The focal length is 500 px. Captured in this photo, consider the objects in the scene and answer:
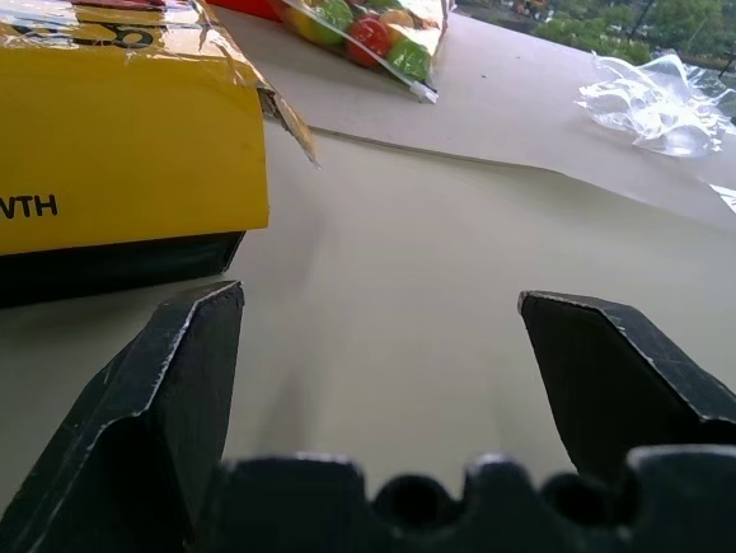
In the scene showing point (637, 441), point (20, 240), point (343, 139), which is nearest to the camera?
point (637, 441)

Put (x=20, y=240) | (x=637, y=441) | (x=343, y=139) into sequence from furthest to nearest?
(x=343, y=139)
(x=20, y=240)
(x=637, y=441)

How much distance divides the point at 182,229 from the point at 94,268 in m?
0.025

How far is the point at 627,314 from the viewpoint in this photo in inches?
2.98

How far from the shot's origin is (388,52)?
1.073 ft

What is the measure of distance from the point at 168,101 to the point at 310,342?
7.7cm

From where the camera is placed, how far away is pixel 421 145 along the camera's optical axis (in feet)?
0.910

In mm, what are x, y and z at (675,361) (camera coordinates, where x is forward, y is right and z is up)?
(66, 40, -11)

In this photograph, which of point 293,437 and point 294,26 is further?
point 294,26

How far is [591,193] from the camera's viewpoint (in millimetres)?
294

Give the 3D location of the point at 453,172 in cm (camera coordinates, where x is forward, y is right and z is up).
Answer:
(26.5, 4.5, 5.5)

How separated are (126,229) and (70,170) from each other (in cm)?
2.0

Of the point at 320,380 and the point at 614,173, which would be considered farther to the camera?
the point at 614,173

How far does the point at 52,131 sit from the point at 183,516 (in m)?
0.094

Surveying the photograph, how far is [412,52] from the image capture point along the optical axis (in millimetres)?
327

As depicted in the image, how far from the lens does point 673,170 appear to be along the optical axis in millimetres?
367

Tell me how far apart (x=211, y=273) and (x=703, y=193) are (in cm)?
34.7

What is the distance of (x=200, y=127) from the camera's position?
0.130 meters

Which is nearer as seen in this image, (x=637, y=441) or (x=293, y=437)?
(x=637, y=441)

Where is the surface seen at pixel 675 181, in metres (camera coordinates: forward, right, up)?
(0.353, 0.213, 0.066)

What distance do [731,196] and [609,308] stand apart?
0.360 m

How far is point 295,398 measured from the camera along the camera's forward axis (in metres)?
0.136

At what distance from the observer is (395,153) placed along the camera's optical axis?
26.3cm
